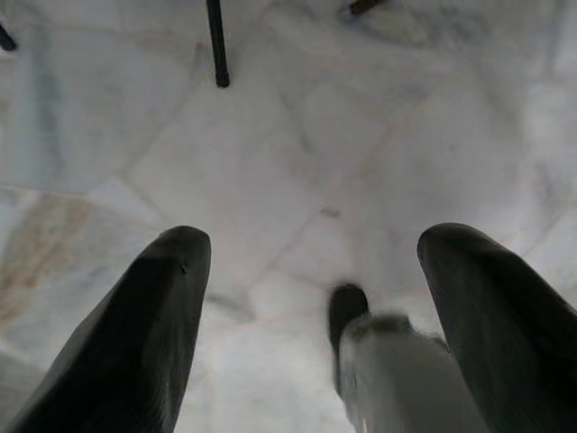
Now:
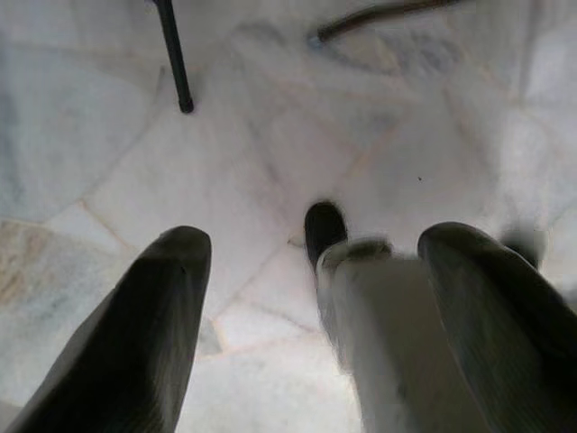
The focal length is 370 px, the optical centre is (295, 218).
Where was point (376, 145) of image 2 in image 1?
[407, 116]
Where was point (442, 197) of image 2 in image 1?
[473, 165]
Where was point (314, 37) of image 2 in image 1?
[345, 11]
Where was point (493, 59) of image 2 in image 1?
[522, 31]
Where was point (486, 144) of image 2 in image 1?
[517, 114]
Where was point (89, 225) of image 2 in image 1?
[127, 197]
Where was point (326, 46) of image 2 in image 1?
[357, 20]
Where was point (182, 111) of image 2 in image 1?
[218, 86]
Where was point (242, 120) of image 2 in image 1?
[276, 93]
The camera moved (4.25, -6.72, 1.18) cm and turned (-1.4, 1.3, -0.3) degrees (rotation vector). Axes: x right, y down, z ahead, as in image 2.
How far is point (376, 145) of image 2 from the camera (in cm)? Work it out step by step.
Same point in image 1: (407, 116)
Lens distortion: small
Corrected for the turn = (407, 116) rotated by (1.4, -1.3, 0.3) degrees = (399, 107)
Shift in y = 107 - 145 = -38 px
Pixels from centre = 107 - 218 = -111 px
Depth = (focal length * move down - pixels from centre * move ahead) / shift = (370 * (-6.72) - (-111) * 1.18) / (-38) = (-2486.4 - (-130.98)) / (-38) = -2355.42 / (-38) = 62.0 cm
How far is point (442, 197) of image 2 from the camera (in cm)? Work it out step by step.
Same point in image 1: (473, 165)
Lens distortion: small
Corrected for the turn = (473, 165) rotated by (1.4, -1.3, 0.3) degrees = (464, 157)
Shift in y = 157 - 197 = -40 px
Pixels from centre = 157 - 218 = -61 px
Depth = (focal length * move down - pixels from centre * move ahead) / shift = (370 * (-6.72) - (-61) * 1.18) / (-40) = (-2486.4 - (-71.98)) / (-40) = -2414.42 / (-40) = 60.4 cm
